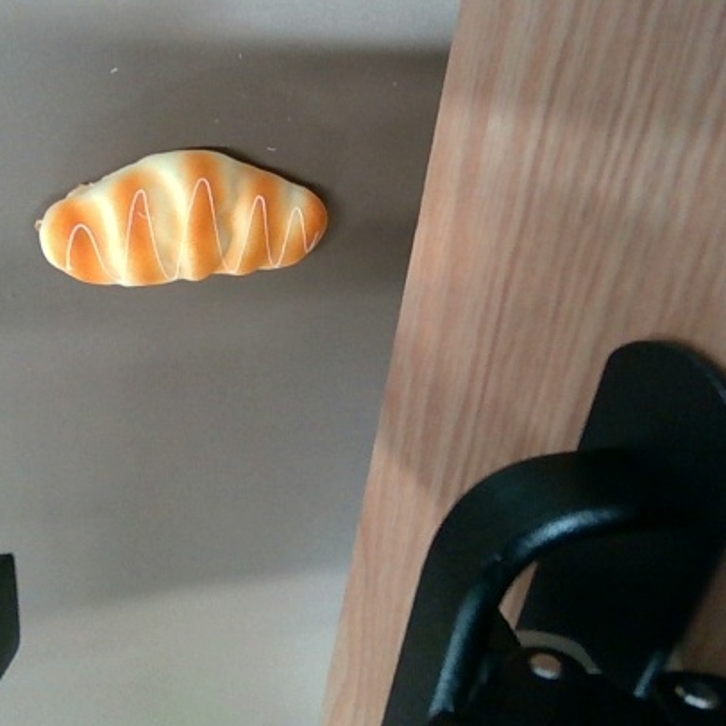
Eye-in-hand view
the handle offset from gripper (L/R): right by 7.7cm
lateral and vertical TCP move to the striped orange bread roll: left by 2.5cm and up by 6.5cm
in-hand camera vertical offset from the gripper's centerline to the handle: up by 4.1cm
forward reach from the gripper tips to the striped orange bread roll: 16.1cm
